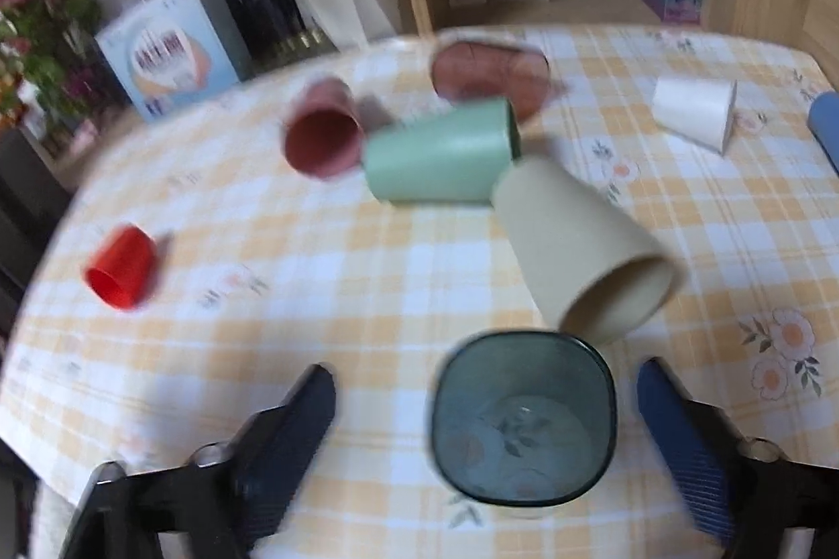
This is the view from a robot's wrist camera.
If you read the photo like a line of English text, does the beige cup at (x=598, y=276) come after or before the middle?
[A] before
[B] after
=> [B]
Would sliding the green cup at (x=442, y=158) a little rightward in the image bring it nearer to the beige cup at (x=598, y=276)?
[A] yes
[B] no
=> [A]
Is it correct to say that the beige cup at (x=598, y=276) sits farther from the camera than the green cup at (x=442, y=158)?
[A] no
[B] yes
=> [A]
